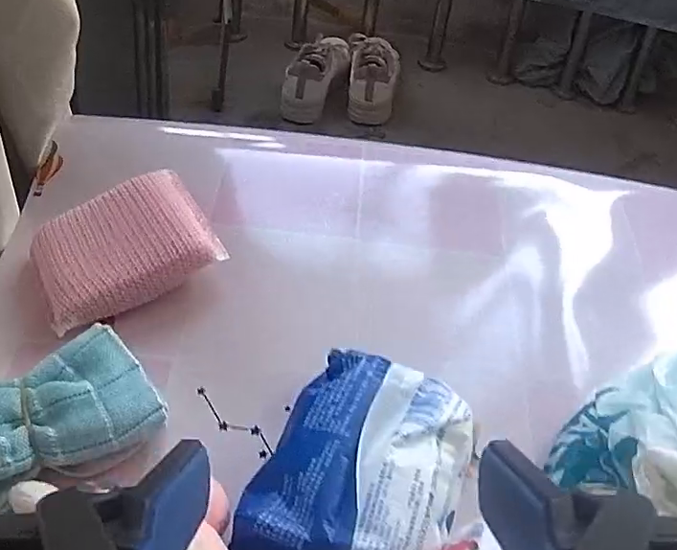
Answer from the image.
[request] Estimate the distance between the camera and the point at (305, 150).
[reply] 52.0 centimeters
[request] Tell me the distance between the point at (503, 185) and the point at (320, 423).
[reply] 27.2 centimeters
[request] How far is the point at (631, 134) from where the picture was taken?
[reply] 139.1 centimeters
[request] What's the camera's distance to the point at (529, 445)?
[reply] 36.1 centimeters
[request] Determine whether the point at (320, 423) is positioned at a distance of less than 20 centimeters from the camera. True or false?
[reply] false
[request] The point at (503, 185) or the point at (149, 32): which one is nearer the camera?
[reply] the point at (503, 185)
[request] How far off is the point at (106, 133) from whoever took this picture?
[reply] 52.2 centimeters
